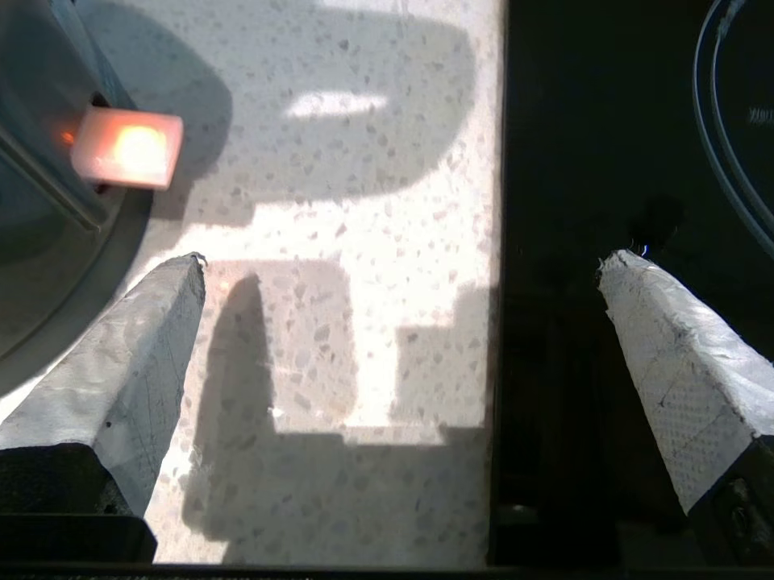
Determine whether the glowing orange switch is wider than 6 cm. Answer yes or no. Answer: No
